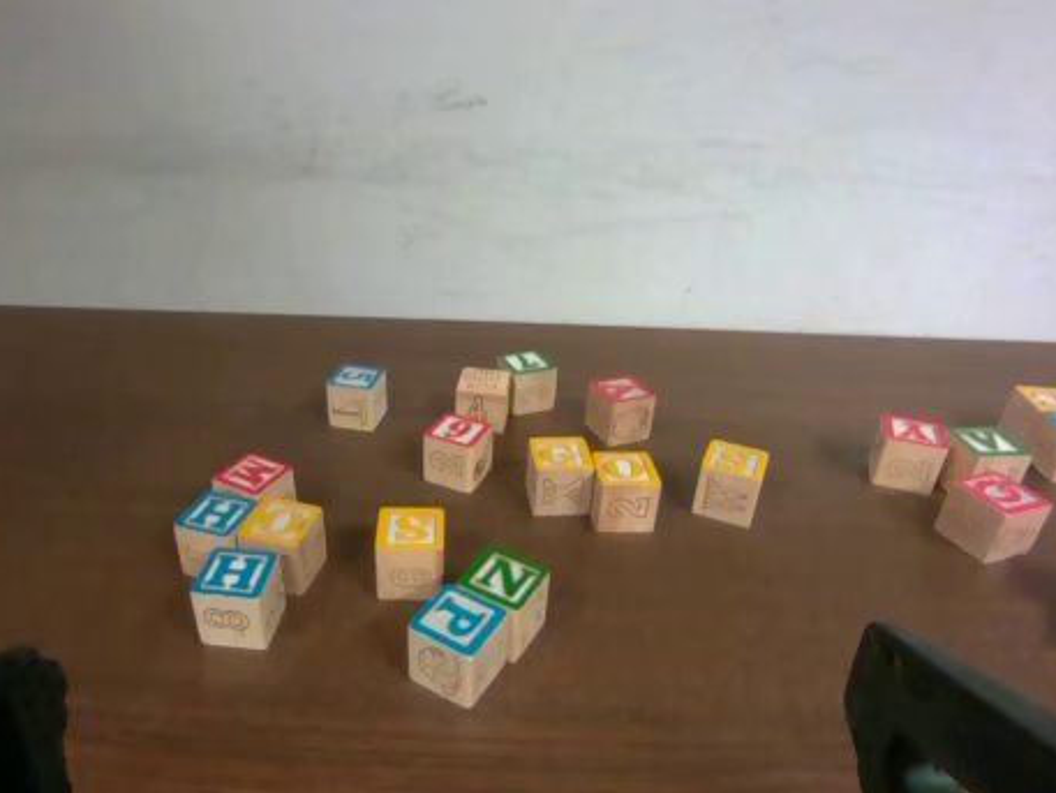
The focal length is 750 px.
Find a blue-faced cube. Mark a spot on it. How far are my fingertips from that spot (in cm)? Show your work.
Where the fingertips would meet: pixel (424, 683), depth ~ 9.5 cm
Blue-faced cube: pixel (456, 634), depth ~ 28.7 cm
Forward = object depth - fingertip depth = 28.7 - 9.5 = 19.2 cm
Right of the fingertips ~ 1.0 cm
Down from the fingertips ~ 4.9 cm
Total distance = sqrt(forward**2 + right**2 + down**2) = sqrt(19.2**2 + 1.0**2 + 4.9**2) = 19.8 cm
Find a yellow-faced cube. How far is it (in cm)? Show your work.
Location: (733, 470)
Edges: (721, 521), (740, 444)
Apparent size = sqrt((740 - 721)**2 + (521 - 444)**2) = 79 px
Physical size ~ 4.1 cm
Distance from the camera = focal length * physical size / apparent size = 750 * 4.1 / 79 = 38.9 cm
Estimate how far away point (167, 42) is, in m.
0.542
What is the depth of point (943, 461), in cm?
40.2
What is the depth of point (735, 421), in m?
0.483
